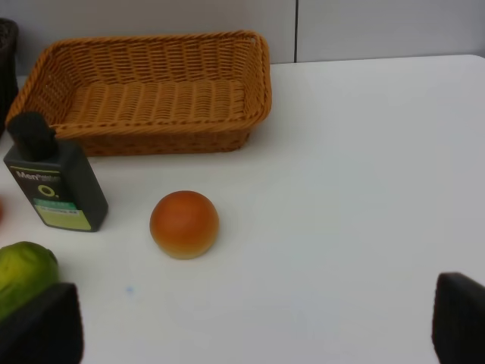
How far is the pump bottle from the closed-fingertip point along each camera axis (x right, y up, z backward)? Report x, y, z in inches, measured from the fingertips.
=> (-6.6, 1.4, -11.3)
